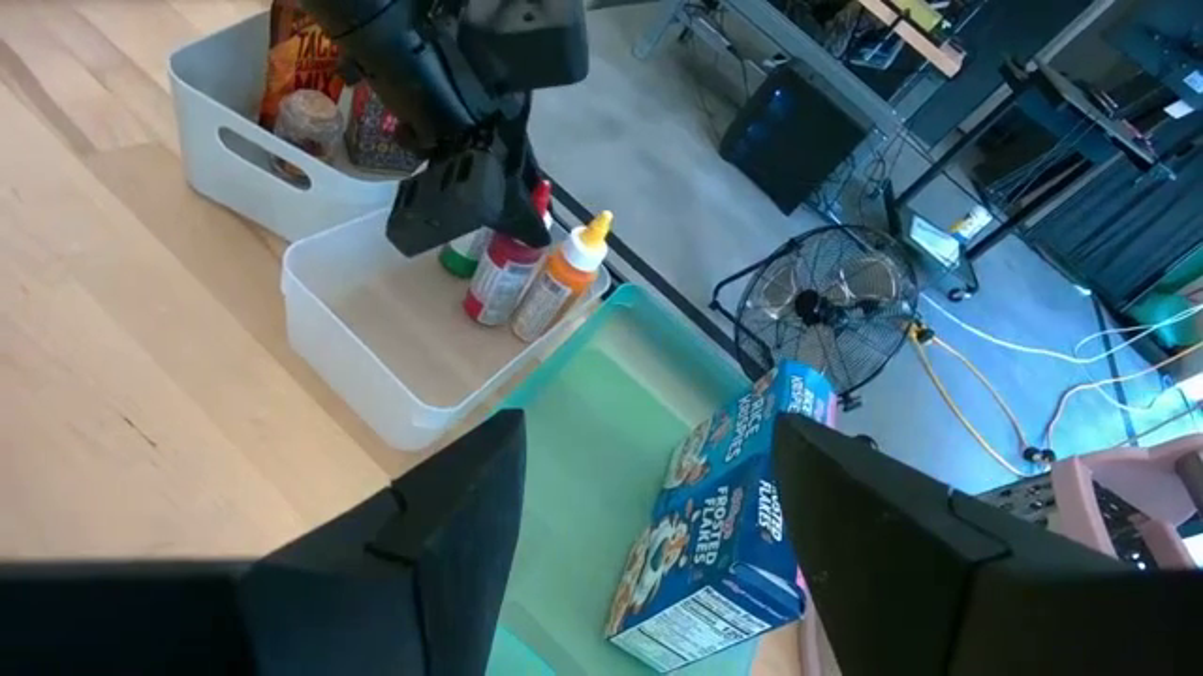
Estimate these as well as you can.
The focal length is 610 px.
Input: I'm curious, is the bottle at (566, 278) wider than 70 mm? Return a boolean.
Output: False
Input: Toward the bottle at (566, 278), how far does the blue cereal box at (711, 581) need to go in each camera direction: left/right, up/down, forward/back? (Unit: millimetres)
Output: Left 73 mm; up 149 mm; forward 125 mm
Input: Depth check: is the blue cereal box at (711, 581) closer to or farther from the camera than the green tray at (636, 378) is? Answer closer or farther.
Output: Closer
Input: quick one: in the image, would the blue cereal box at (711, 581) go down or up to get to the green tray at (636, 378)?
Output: Up
